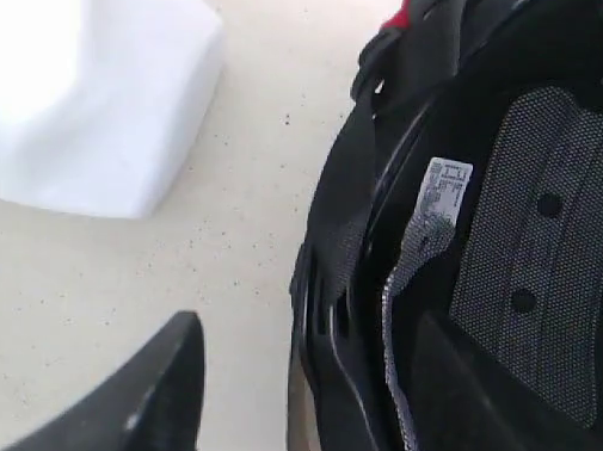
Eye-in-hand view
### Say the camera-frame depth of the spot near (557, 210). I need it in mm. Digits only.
303

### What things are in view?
A black fabric item with straps, a mesh panel and a printed label, a plain white sheet, a bit of something red, and two dark gripper fingers are on or above a pale speckled surface.

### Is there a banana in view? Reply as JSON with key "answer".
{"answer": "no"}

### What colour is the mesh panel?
Black

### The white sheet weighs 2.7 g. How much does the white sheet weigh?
The white sheet weighs 2.7 g.

